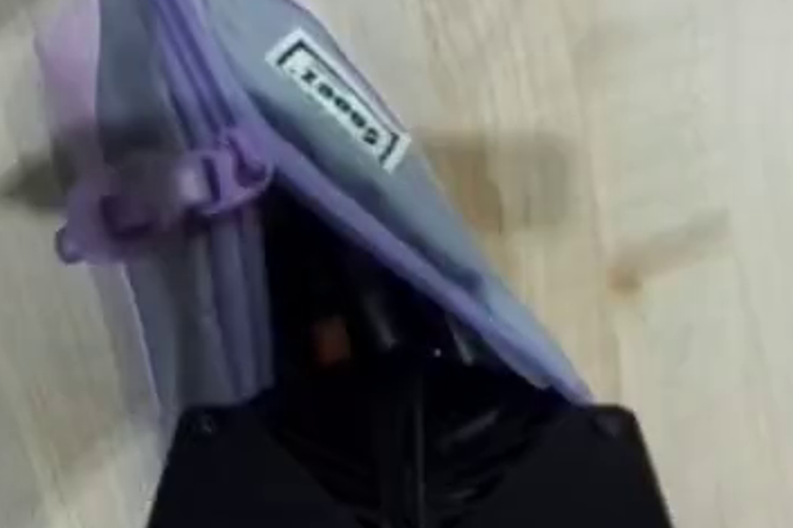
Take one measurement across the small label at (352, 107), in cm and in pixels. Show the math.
Real size ~ 3.7 cm
Endpoints: (280, 41), (403, 153)
Size in pixels = sqrt((403 - 280)**2 + (153 - 41)**2) = 166 px
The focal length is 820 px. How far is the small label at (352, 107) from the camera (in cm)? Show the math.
Distance = focal length * real size / size in pixels = 820 * 3.7 / 166 = 18.3 cm
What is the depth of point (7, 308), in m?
0.244
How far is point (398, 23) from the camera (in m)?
0.248
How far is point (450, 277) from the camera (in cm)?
17.4
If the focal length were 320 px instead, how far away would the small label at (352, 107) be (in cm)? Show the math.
Distance = focal length * real size / size in pixels = 320 * 3.7 / 166 = 7.1 cm
